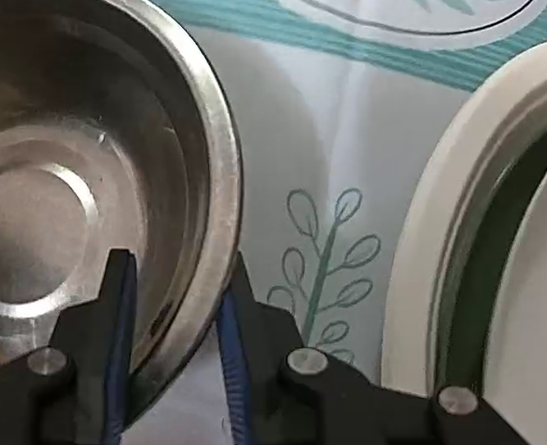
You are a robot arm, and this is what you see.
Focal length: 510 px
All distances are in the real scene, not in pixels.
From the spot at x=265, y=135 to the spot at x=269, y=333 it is 9.9 centimetres.
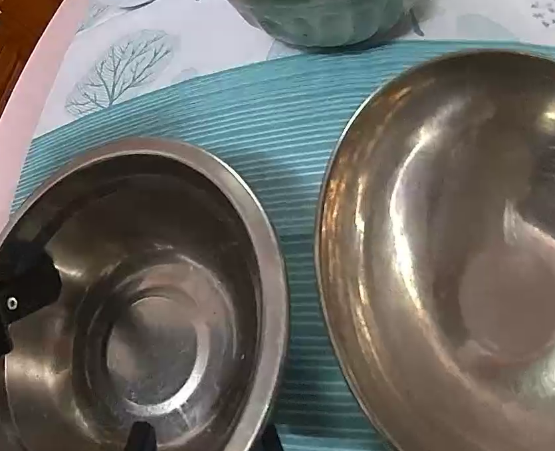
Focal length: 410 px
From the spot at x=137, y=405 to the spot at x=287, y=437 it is 6.3 centimetres.
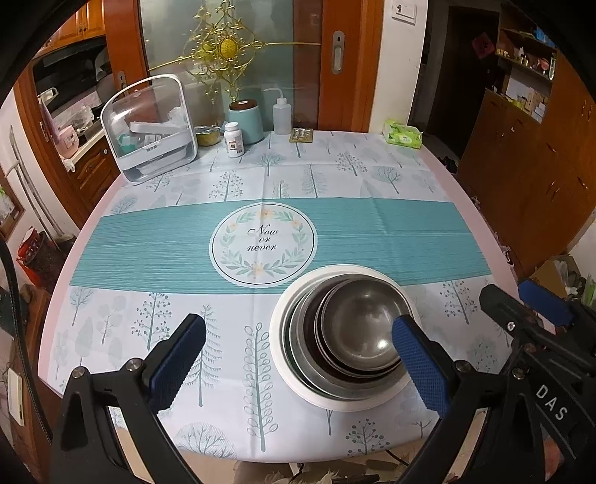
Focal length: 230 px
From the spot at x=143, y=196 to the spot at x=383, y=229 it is 62.3 centimetres.
